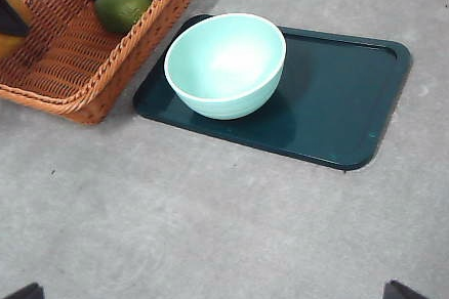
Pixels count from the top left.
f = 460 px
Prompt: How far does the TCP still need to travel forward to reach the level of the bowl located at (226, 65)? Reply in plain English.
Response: Along the tool axis, the bowl located at (226, 65) sits beyond the tool tip by 16.2 inches.

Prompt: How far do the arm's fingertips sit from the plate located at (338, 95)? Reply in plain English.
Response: Distance from the fingertips to the plate located at (338, 95): 15.2 inches.

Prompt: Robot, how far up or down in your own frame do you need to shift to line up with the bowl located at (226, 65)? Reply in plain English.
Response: In the wrist view, the vertical jog that puts the tool tip in line with the bowl located at (226, 65) is 0.5 inches up.

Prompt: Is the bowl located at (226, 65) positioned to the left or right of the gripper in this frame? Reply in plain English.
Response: Horizontally, the bowl located at (226, 65) is offset from the gripper to the right.

